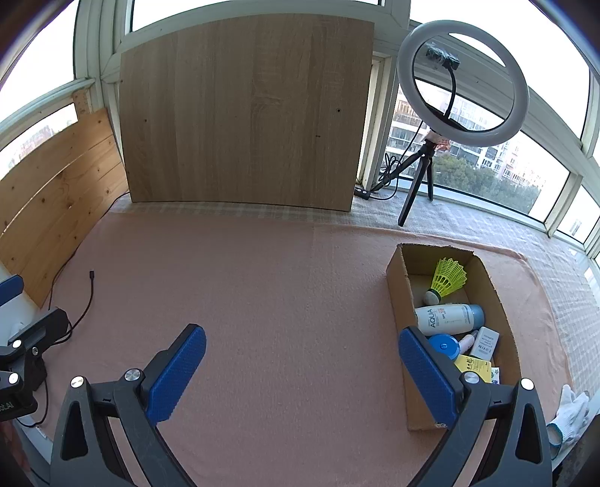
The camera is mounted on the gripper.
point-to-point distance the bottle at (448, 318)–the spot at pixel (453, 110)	40.7 cm
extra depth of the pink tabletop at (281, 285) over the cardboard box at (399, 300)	4.6 cm
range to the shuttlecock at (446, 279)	30.1 cm
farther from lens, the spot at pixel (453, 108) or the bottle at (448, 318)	the spot at pixel (453, 108)
